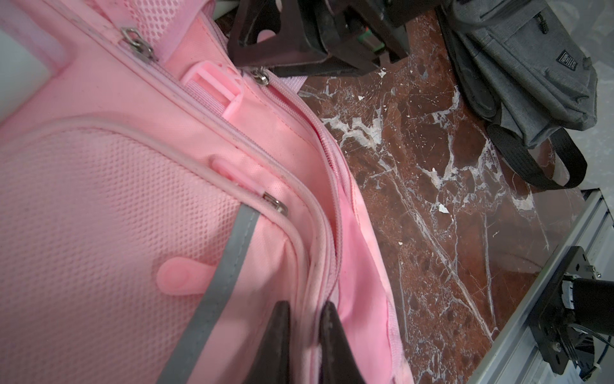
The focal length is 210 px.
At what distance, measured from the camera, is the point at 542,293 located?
0.294m

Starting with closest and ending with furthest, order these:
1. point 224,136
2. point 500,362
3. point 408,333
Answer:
point 224,136 → point 408,333 → point 500,362

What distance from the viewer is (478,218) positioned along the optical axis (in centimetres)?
27.0

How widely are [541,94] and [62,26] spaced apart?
468 millimetres

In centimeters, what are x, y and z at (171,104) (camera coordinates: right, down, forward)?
(-7.2, -4.3, 11.5)

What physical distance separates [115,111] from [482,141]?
1.317ft

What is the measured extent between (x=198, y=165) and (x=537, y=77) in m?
0.423

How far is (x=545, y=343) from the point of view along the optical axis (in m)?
0.262

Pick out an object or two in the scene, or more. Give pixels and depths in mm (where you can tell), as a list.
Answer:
- main zipper track (335, 206)
- metal slider (260, 76): 145 mm

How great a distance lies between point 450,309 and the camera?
0.223 metres

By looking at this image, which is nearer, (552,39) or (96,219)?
(96,219)

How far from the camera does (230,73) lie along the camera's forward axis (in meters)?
0.142

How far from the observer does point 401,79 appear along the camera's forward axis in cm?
25.8

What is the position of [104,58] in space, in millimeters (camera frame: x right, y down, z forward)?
(-100, -62, 107)

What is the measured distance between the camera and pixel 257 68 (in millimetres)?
143

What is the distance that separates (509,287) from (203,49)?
1.319 ft

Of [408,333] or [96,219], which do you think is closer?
[96,219]

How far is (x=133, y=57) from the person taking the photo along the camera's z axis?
4.36 inches
